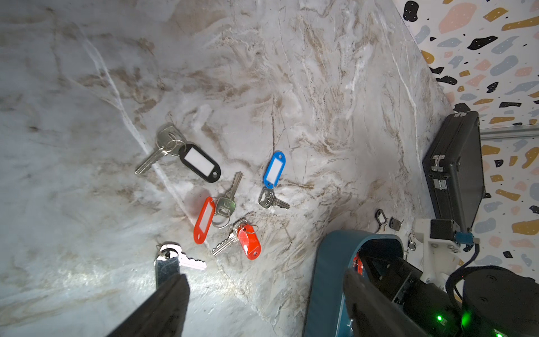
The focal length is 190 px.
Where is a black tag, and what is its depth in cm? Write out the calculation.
Location: (195, 158)
Endpoints: (182, 148), (219, 178)
Apparent span = √((219 - 182)² + (178 - 148)²) = 48 px
Real span ≈ 4.8 cm
Distance from the camera = focal length × real span / apparent span = 190 × 4.8 / 48 = 19.0 cm
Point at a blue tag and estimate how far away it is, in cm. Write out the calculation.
Location: (276, 167)
Endpoints: (267, 188), (281, 152)
Apparent span = √((281 - 267)² + (188 - 152)²) = 39 px
Real span ≈ 4.9 cm
Distance from the camera = focal length × real span / apparent span = 190 × 4.9 / 39 = 23.9 cm
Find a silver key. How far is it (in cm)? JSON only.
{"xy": [268, 200], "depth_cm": 25.0}
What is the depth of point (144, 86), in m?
0.172
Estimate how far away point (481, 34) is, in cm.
41.3
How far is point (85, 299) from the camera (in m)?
0.162
